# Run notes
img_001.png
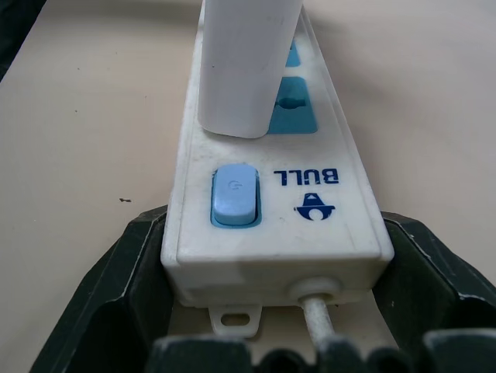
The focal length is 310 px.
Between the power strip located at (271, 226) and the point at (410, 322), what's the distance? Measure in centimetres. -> 3.8
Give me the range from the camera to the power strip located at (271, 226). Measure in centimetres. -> 7.3
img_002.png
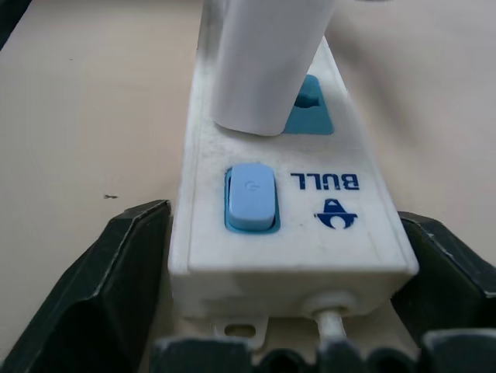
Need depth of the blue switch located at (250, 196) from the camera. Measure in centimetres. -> 7.2
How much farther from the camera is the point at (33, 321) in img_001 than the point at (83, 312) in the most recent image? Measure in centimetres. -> 2.1
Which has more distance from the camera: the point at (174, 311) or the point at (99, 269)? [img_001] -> point at (174, 311)
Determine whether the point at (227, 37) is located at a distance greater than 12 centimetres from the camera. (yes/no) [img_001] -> no
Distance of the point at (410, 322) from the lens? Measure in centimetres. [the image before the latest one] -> 6.9
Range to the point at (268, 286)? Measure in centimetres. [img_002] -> 7.1
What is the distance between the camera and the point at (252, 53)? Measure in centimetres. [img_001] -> 7.6
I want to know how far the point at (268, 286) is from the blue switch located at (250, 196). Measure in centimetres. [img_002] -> 2.1
